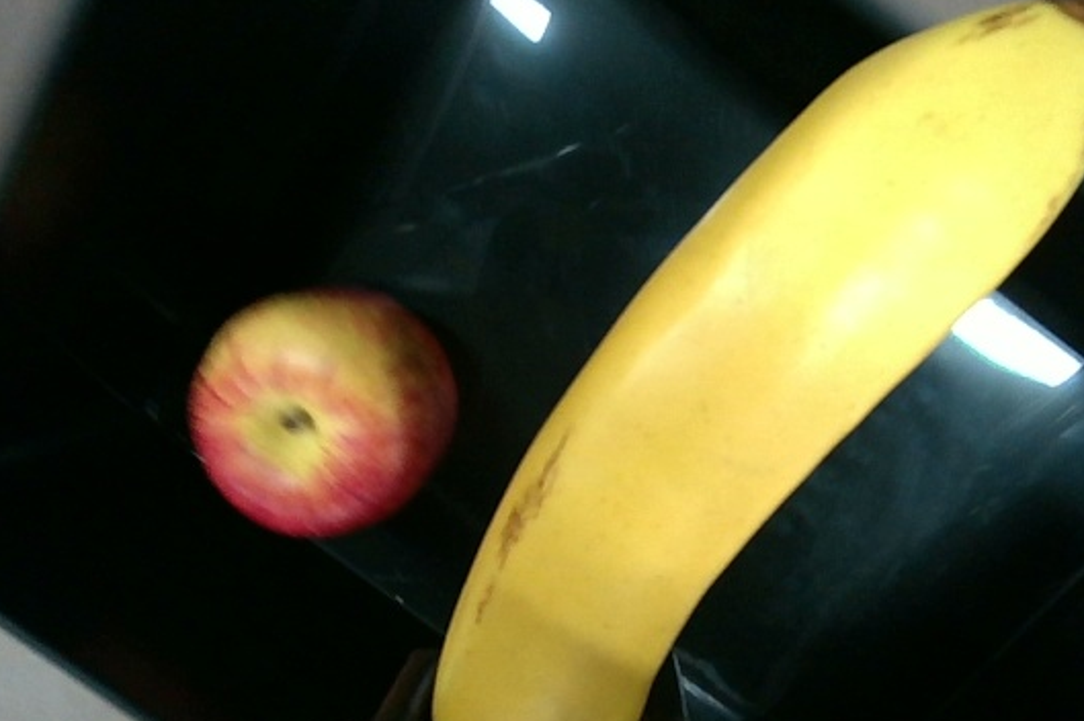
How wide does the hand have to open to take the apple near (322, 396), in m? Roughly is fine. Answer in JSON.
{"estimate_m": 0.08}
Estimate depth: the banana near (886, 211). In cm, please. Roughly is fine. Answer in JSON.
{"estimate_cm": 10}
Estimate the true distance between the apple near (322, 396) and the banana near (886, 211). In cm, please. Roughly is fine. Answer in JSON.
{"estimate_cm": 16}
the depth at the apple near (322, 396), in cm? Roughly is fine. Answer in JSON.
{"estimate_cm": 21}
